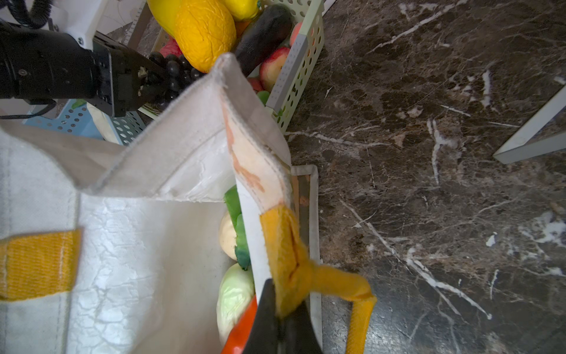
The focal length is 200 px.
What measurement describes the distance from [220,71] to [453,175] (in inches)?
10.02

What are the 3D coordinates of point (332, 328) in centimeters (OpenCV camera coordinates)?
(5.8, 17.0, 23.5)

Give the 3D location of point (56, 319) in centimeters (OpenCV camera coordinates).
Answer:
(-15.3, 9.1, 13.4)

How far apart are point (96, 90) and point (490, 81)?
431mm

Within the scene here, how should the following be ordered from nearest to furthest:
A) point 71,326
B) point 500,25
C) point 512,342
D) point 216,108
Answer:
1. point 216,108
2. point 71,326
3. point 512,342
4. point 500,25

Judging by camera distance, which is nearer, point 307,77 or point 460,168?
point 460,168

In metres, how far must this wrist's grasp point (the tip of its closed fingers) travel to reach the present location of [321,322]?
0.192

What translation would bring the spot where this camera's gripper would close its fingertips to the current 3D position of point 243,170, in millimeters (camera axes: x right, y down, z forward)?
(-19, -53, 4)

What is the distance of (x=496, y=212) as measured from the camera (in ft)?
0.658

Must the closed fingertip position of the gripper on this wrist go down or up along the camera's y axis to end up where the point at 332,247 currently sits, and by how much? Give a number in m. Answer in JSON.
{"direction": "down", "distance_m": 0.033}

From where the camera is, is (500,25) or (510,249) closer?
(510,249)

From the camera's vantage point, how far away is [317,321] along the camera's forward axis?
9.48 inches

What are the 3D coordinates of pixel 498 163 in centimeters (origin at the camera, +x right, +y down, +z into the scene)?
(22.4, -1.1, 20.5)

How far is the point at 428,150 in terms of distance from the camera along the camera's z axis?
22.8cm

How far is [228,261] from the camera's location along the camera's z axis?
0.860 ft

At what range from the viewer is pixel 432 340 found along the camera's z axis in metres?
0.203

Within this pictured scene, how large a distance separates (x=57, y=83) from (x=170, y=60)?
0.129 metres

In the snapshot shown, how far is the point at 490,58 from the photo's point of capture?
220 mm

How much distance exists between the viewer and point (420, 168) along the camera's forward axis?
0.228 meters

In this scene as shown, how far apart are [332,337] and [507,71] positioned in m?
0.339

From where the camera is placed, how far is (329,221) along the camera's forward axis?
0.830 feet

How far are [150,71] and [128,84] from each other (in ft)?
0.141

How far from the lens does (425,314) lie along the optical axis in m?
0.208

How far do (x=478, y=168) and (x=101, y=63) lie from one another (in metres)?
0.406

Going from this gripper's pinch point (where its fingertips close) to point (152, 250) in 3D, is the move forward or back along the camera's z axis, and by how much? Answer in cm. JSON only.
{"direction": "forward", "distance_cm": 7.9}

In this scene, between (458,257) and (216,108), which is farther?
(458,257)

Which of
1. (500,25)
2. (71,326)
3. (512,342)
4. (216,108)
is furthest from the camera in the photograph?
(500,25)
